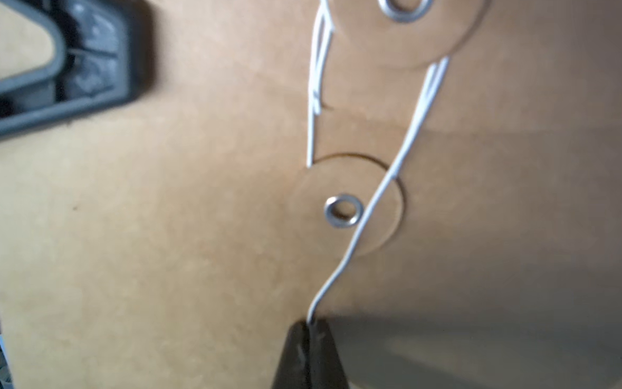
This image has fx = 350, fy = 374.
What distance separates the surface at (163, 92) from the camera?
6.9 centimetres
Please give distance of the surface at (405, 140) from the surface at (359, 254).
2.8 centimetres
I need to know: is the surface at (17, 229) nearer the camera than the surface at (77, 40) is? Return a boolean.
False
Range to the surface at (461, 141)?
6.9 centimetres
